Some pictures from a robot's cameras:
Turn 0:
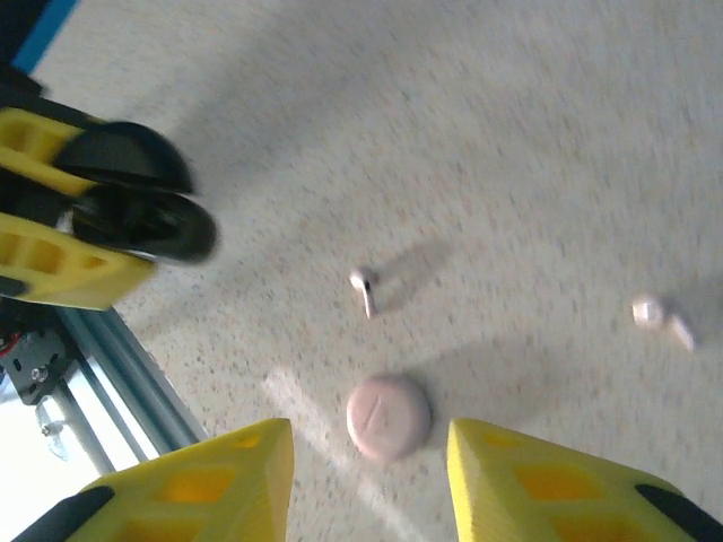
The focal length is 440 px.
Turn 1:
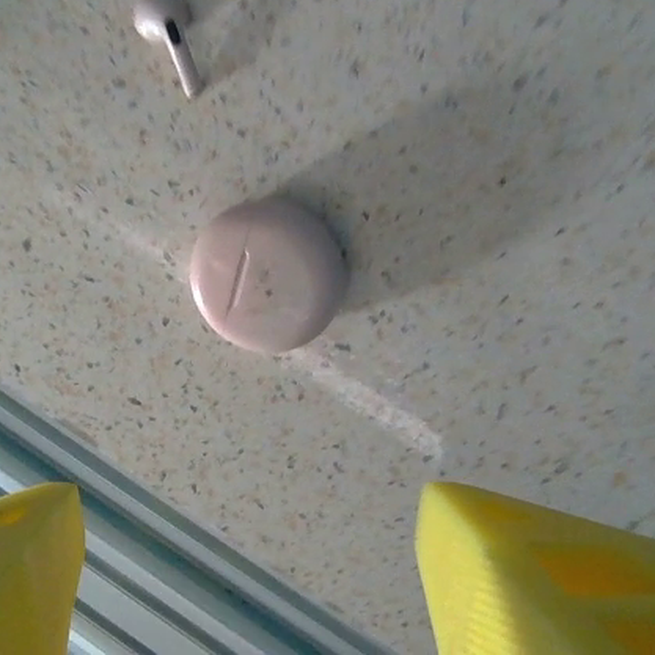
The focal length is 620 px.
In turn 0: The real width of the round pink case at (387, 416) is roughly 5.0 centimetres.
